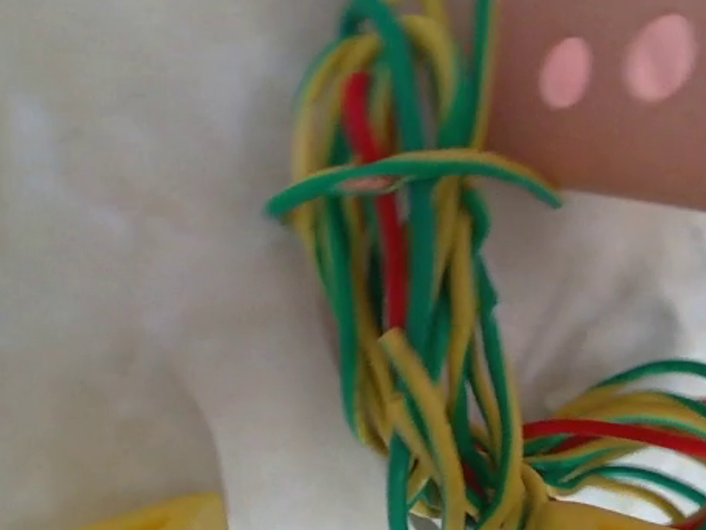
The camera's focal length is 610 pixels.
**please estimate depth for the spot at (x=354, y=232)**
0.091 m from the camera.

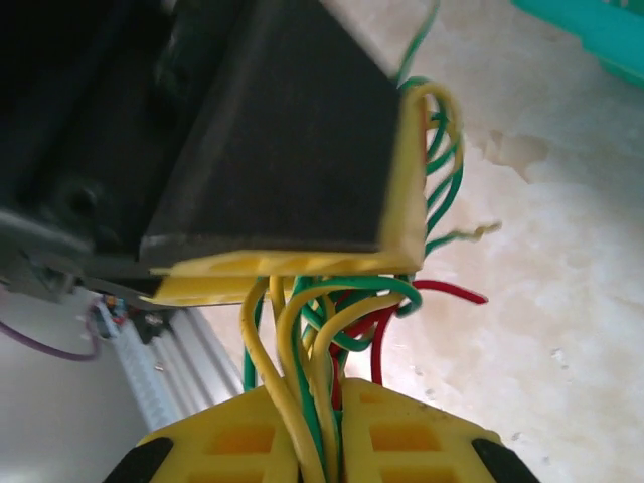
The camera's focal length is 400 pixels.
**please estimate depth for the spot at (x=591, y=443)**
0.211 m from the camera.

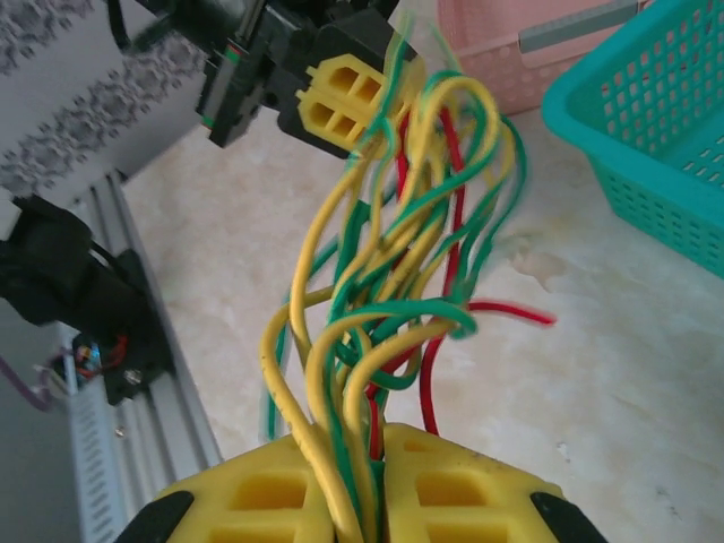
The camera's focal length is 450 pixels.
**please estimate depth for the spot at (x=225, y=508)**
0.062 m from the camera.

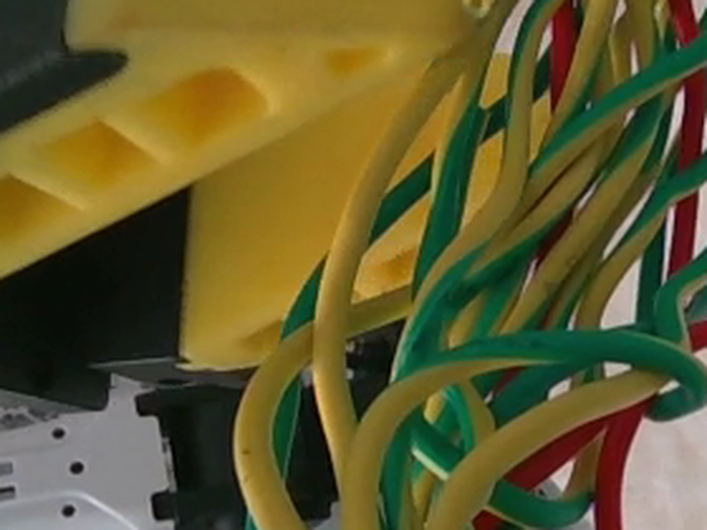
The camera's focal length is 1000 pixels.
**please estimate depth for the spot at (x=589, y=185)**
0.102 m from the camera.

